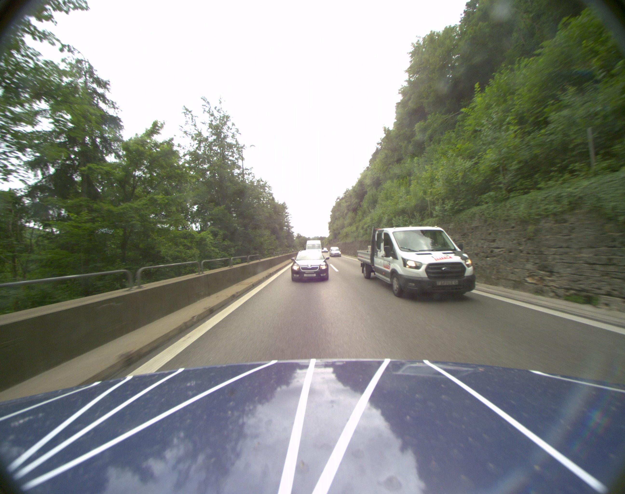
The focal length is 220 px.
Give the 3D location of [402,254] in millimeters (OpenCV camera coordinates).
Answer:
(3189, 187, 7928)

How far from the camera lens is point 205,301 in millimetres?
6555

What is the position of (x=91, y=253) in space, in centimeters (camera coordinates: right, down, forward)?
(-1158, 22, 1142)

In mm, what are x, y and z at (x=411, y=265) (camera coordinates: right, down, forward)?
(3229, 545, 7219)

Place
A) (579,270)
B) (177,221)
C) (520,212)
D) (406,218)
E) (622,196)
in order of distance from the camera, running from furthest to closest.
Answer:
1. (406,218)
2. (177,221)
3. (520,212)
4. (579,270)
5. (622,196)

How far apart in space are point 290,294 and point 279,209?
5559 cm

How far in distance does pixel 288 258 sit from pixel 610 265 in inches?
946

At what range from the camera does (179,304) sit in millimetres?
5299

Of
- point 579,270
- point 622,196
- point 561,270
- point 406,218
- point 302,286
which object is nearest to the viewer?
point 622,196

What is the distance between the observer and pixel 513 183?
734 cm

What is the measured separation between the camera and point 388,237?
341 inches

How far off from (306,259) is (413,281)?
650cm

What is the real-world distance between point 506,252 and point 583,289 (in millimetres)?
2310

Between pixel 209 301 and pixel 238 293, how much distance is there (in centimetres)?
113

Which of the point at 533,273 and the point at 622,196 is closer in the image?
the point at 622,196

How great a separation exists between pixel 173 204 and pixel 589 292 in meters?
15.5

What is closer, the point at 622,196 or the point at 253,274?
the point at 622,196

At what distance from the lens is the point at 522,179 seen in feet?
24.3

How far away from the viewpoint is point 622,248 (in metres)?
4.53

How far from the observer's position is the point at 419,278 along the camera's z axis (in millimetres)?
7142

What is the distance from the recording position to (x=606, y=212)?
15.4 ft

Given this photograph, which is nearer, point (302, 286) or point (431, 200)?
point (302, 286)

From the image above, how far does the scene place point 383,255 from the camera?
8004 millimetres
